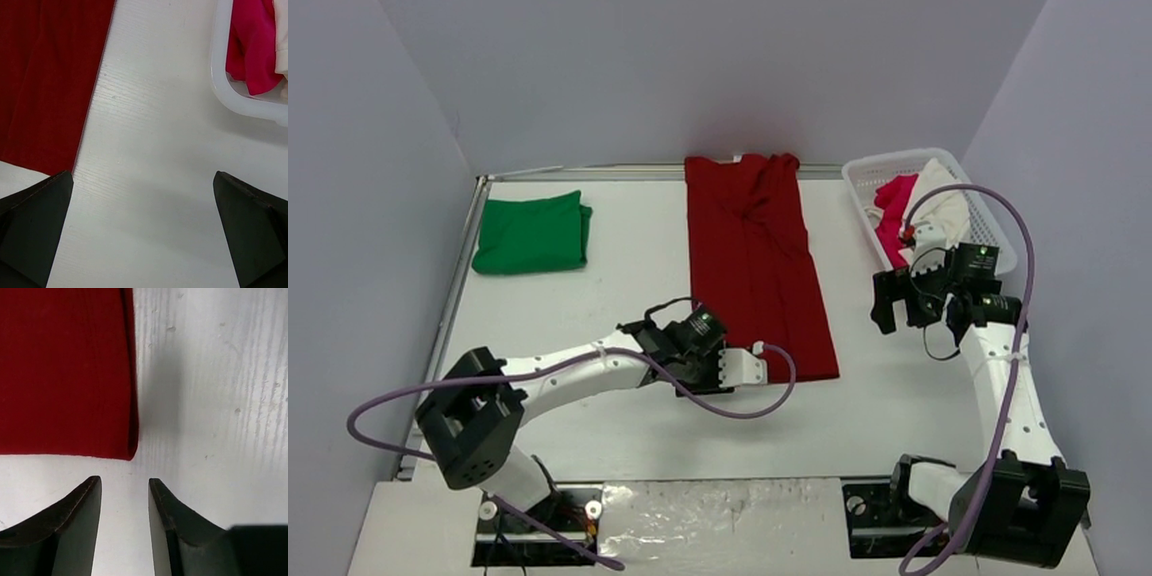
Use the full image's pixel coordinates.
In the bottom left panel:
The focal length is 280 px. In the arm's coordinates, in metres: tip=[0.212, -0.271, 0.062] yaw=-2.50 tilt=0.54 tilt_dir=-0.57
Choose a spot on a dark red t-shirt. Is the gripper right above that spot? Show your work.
Dark red t-shirt: pixel (16, 361)
Going straight down, the gripper lands at: (140, 452)
Gap right in the image ≈ -0.080 m
Gap up in the image ≈ 0.058 m
Image right, in the arm's axes = (cos(yaw), sin(yaw)) = (cos(-2.50), sin(-2.50)) = (-0.801, -0.598)
Image up, in the arm's axes = (-sin(yaw), cos(yaw)) = (0.598, -0.801)
Move = gap right × image right + gap up × image up = -0.080 × (-0.801, -0.598) + 0.058 × (0.598, -0.801) = (0.099, 0.001) m
New position = tip + move = (0.212, -0.271) + (0.099, 0.001) = (0.311, -0.270) m
Length of the move = √(0.099² + 0.001²) = 0.099 m
Lined up (within 0.02 m)? 0.099 ≥ 0.02, so no
